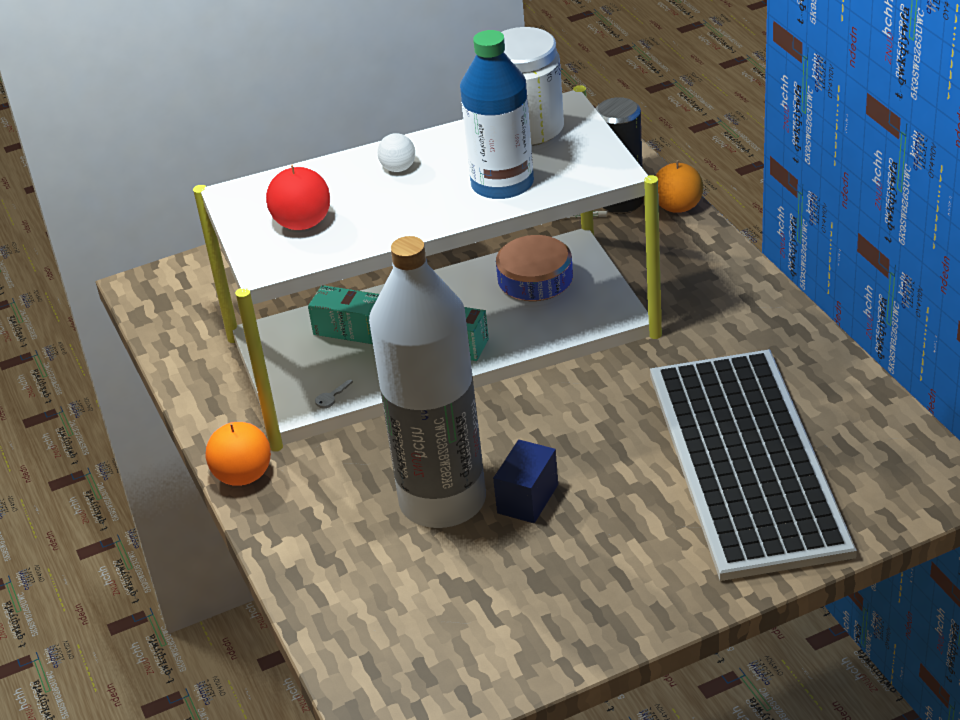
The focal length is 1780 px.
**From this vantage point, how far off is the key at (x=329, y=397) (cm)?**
187 centimeters.

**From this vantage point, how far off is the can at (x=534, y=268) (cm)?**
196 centimeters.

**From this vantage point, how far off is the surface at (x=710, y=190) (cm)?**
369 centimeters.

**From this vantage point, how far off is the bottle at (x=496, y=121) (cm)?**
174 centimeters.

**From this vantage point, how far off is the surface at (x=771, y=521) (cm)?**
168 centimeters.

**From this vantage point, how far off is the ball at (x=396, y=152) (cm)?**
183 centimeters.

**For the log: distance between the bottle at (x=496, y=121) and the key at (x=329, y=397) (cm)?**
roughly 35 centimeters

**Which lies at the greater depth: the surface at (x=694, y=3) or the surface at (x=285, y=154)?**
Looks like the surface at (x=694, y=3).

